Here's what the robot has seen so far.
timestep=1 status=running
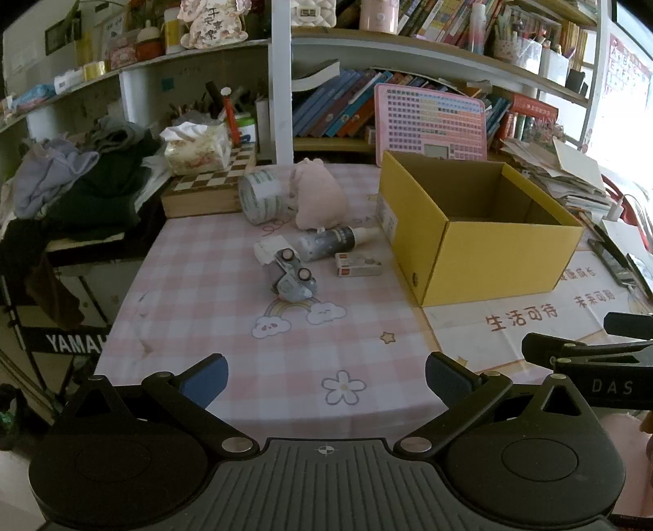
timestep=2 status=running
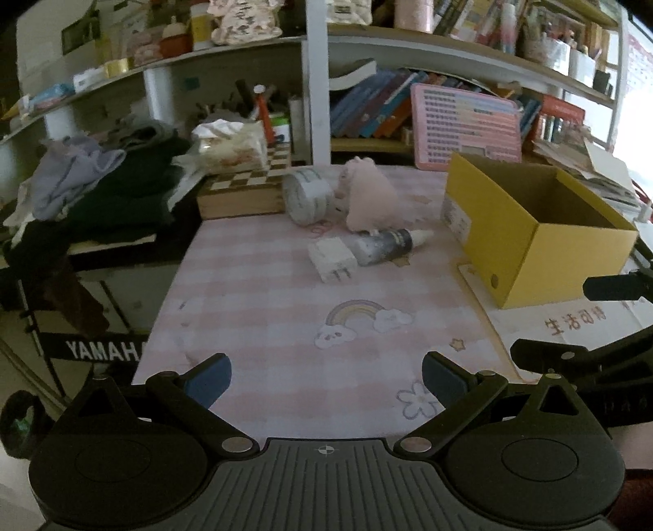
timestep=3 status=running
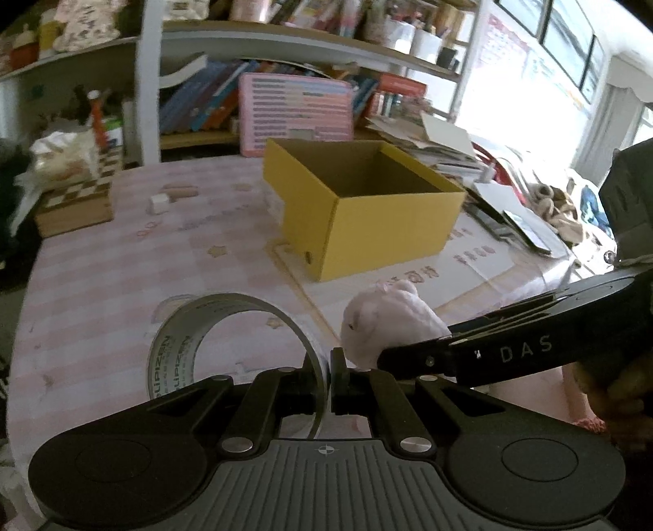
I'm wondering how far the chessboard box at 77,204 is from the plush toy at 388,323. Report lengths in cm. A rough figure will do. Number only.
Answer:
48
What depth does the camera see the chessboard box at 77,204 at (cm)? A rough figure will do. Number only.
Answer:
35
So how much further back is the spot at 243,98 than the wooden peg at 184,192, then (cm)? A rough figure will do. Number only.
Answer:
12
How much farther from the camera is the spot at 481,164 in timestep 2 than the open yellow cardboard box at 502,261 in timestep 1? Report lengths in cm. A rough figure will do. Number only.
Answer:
10
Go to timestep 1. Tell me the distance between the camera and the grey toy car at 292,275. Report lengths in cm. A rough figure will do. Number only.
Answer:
33
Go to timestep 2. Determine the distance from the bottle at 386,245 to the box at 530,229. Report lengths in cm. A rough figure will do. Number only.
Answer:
18
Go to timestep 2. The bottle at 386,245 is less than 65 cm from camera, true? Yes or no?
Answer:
yes
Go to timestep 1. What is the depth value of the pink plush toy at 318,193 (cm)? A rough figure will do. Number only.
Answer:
43
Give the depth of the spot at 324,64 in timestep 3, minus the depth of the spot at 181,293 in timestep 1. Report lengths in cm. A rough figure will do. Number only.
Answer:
44
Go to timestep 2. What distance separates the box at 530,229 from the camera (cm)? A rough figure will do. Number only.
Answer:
25
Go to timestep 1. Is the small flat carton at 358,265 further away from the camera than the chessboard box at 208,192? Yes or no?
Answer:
no
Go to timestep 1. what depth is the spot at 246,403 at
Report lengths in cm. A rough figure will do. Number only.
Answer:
25
